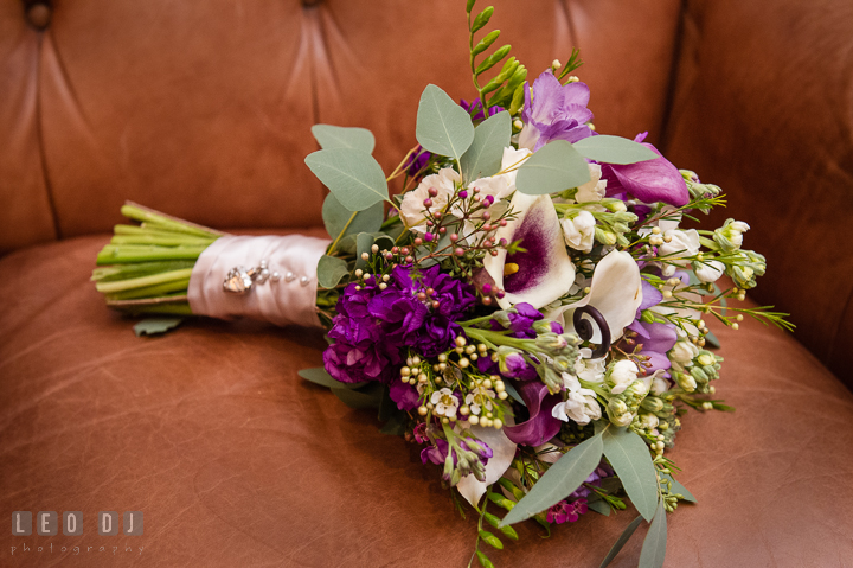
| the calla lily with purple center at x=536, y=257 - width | 5.9 centimeters |
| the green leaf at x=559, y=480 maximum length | 6.5 centimeters |
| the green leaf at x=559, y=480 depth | 30.8 centimeters |
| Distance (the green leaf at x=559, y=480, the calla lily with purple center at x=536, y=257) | 11.9 centimeters |
